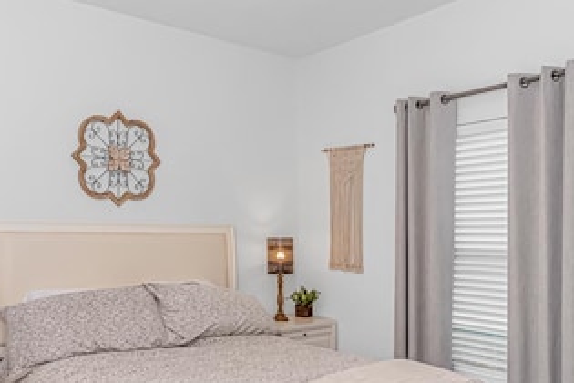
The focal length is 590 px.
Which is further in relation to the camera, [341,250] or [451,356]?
[341,250]

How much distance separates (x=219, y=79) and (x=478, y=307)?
2294 mm

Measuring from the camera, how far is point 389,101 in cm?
401

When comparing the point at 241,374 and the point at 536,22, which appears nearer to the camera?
the point at 241,374

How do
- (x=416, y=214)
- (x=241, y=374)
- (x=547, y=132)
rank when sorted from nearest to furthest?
(x=241, y=374) → (x=547, y=132) → (x=416, y=214)

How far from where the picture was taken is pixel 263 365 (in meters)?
2.64

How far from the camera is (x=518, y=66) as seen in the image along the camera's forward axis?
3.36 meters

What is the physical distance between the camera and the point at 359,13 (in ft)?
12.5

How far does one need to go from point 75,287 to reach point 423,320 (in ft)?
6.90

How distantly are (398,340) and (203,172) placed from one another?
1.71 m

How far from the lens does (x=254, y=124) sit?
4418 mm

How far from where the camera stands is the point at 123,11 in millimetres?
3666

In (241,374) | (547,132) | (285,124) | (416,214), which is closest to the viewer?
(241,374)

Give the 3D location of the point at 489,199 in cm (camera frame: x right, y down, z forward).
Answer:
(115, 5, 349)

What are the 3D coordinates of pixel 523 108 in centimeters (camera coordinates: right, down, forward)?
(123, -43, 323)

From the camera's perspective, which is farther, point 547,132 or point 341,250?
point 341,250

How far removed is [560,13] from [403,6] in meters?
0.89

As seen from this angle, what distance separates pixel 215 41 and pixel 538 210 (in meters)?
2.39

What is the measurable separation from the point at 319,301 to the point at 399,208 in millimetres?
1060

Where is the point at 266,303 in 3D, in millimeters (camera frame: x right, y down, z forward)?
(-162, 851, 4388)

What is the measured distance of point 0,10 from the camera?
319 cm

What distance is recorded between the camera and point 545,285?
3036mm

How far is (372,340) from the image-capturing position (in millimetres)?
3988
